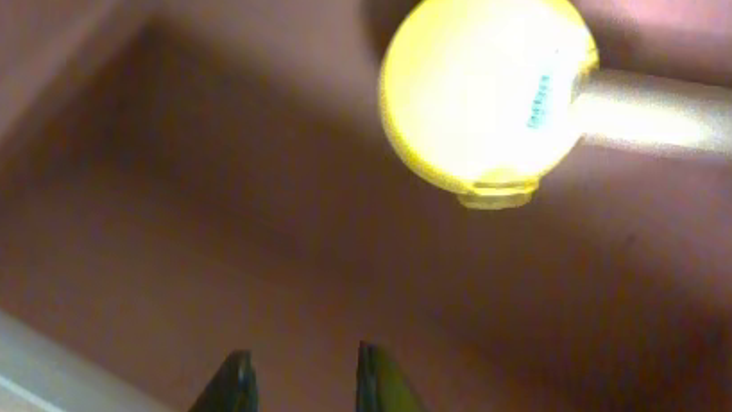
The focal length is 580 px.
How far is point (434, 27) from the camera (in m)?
0.143
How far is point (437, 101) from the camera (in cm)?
14.6
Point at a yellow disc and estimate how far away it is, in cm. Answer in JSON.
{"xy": [493, 52], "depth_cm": 14.0}
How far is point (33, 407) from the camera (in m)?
0.106
